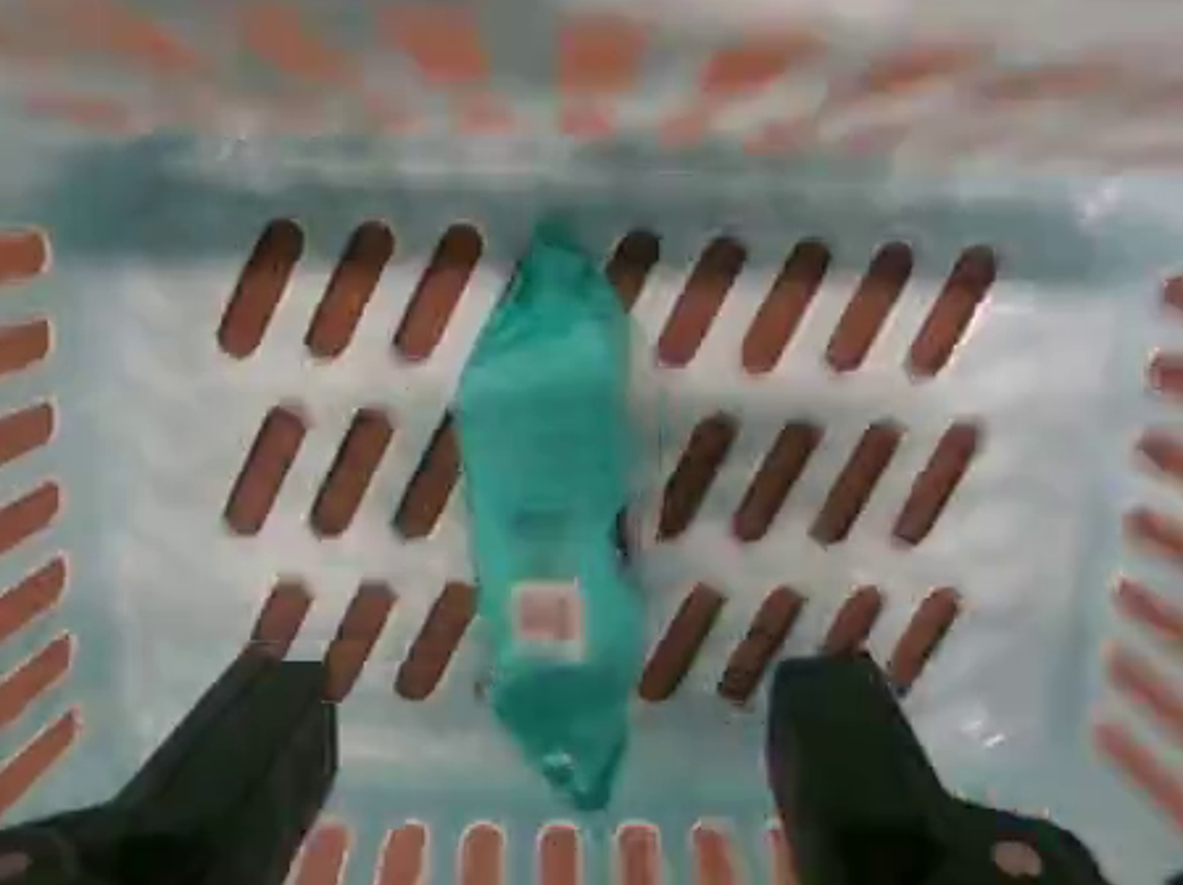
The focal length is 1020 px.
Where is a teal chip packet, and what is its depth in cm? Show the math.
Position in the image: (544, 385)
Endpoints: (533, 239), (570, 799)
Span in the image = √((570 − 533)² + (799 − 239)²) = 561 px
Real span ≈ 12.9 cm
Distance = focal length × real span ÷ span in the image = 1020 × 12.9 ÷ 561 = 23.5 cm
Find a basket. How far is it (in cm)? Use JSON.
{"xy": [1023, 227], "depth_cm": 26.2}
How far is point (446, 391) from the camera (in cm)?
26.1
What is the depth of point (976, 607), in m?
0.281
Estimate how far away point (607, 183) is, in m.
0.254
